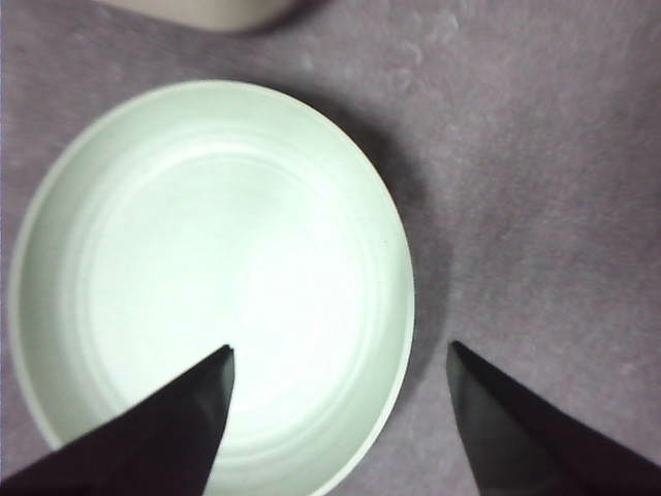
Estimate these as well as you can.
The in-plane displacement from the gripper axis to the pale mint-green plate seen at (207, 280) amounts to 6.7 centimetres left and 2.9 centimetres down.
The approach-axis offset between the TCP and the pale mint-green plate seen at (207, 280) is 10.9 centimetres.
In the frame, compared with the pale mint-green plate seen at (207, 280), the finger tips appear lower.
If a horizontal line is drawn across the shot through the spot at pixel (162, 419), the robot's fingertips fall above it.
